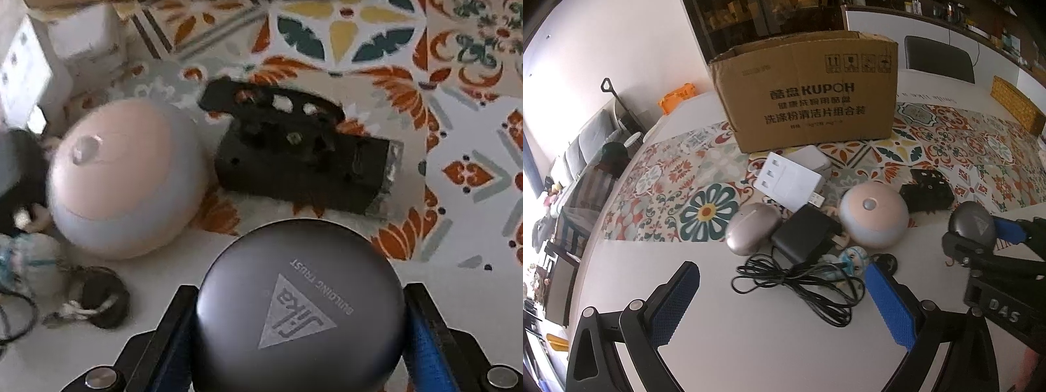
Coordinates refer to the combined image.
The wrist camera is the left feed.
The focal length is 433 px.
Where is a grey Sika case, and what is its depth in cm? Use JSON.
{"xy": [299, 326], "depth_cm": 9.5}
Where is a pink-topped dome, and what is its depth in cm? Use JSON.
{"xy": [123, 187], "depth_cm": 14.8}
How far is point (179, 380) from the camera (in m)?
0.089
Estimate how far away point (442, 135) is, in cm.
18.7
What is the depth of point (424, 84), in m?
0.203
